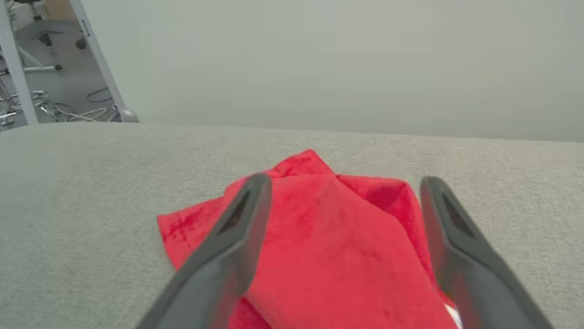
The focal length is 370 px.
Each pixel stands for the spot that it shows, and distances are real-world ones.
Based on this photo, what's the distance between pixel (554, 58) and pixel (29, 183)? 27.3 inches
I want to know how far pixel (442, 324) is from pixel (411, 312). 0.5 inches
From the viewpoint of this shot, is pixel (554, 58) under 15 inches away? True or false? False
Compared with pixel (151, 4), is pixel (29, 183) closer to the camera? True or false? True
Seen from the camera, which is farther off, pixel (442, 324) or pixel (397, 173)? Pixel (397, 173)
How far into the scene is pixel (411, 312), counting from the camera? 6.5 inches
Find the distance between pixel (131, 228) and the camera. 13.6 inches
